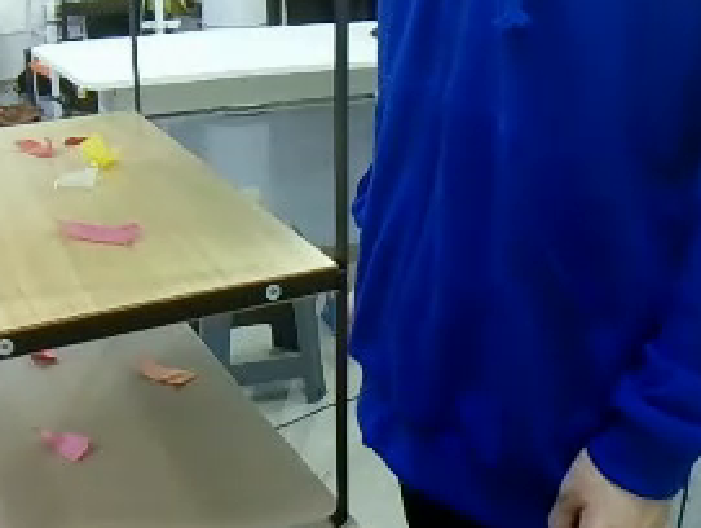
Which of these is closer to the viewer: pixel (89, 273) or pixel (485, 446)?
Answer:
Pixel (89, 273)
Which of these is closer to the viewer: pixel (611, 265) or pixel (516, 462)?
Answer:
Pixel (611, 265)
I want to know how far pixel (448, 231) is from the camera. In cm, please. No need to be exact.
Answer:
67 centimetres
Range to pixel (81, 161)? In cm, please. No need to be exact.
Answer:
63 centimetres
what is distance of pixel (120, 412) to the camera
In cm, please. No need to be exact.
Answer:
63 centimetres
